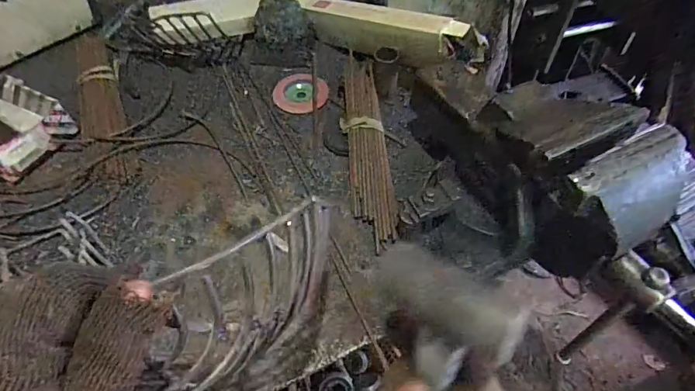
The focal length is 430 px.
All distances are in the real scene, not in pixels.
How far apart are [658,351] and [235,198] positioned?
1.460 m

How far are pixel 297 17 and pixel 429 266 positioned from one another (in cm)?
48.2

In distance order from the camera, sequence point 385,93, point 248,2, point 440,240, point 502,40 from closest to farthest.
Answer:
point 440,240, point 385,93, point 248,2, point 502,40

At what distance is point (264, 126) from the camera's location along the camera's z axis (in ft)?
2.310

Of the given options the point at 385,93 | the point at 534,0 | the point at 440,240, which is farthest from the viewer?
the point at 534,0

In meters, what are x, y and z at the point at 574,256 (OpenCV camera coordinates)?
(0.237, 0.064, 0.453)

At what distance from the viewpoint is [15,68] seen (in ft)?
2.570

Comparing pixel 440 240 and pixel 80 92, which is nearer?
pixel 440 240

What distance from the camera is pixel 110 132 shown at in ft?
2.242

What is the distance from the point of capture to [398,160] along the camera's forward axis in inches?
25.80

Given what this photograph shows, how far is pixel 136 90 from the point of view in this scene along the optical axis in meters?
0.751

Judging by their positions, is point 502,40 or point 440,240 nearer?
point 440,240

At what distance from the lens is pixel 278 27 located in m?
0.752

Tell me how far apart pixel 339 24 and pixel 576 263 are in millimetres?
525

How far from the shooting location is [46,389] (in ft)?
0.612

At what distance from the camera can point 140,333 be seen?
200mm

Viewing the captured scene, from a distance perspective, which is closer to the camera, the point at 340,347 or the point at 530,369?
the point at 340,347

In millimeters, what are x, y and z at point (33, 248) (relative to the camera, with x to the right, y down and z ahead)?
(-409, 69, 564)

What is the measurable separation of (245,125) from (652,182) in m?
0.552

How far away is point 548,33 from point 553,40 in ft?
0.122

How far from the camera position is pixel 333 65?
2.507 feet

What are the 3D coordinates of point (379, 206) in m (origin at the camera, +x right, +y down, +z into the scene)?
(0.044, 0.015, 0.586)

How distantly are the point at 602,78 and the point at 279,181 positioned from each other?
1269 millimetres
